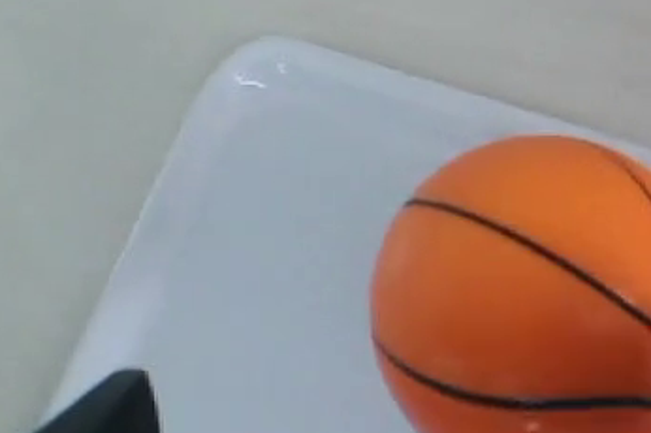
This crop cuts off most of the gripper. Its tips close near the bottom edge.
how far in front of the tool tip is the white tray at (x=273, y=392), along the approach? 10.3cm
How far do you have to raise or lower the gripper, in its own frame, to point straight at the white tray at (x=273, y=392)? 6.2cm down
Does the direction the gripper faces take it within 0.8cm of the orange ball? no
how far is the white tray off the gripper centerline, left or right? 4.0cm to the left
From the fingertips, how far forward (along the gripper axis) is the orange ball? 1.5cm
